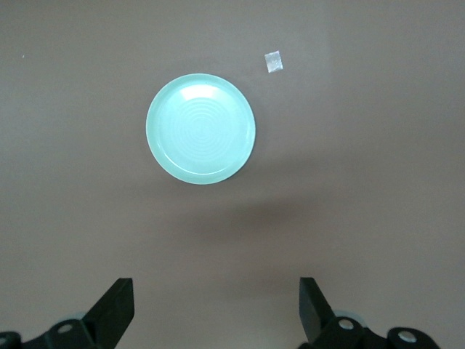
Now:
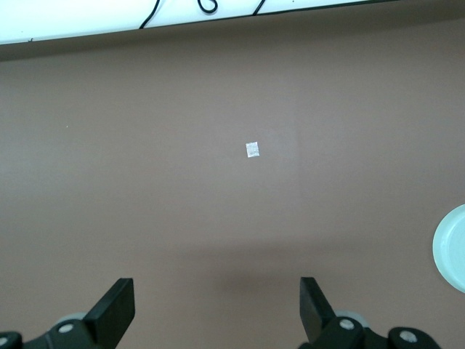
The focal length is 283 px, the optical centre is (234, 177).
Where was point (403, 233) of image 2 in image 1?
[452, 144]
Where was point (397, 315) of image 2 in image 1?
[440, 231]
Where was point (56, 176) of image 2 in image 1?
[27, 125]
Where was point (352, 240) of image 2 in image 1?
[394, 159]
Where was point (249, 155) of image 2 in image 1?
[270, 70]
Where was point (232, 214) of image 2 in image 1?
[255, 145]
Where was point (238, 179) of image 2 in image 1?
[259, 102]
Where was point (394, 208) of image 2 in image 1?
[444, 116]
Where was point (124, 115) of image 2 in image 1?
[99, 33]
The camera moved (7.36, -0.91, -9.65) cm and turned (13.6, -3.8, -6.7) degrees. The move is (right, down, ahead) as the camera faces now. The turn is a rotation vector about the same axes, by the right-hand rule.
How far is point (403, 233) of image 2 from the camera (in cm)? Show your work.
Match in image 1: (452, 144)
Lens distortion: small
With the camera's turn undone = (452, 144) rotated by (-13.6, 3.8, 6.7) degrees = (485, 240)
Shift in x = 485 - 403 = 82 px
Pixels from centre = 485 - 234 = 251 px
Depth = (focal length * move right - pixels from centre * move ahead) / shift = (283 * 7.36 - 251 * (-9.65)) / 82 = (2082.88 - (-2422.15)) / 82 = 4505.03 / 82 = 54.9 cm
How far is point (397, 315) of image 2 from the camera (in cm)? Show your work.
Match in image 1: (440, 231)
Lens distortion: small
With the camera's turn undone = (440, 231) rotated by (-13.6, 3.8, 6.7) degrees = (478, 340)
Shift in x = 478 - 397 = 81 px
Pixels from centre = 478 - 234 = 244 px
Depth = (focal length * move right - pixels from centre * move ahead) / shift = (283 * 7.36 - 244 * (-9.65)) / 81 = (2082.88 - (-2354.6)) / 81 = 4437.48 / 81 = 54.8 cm
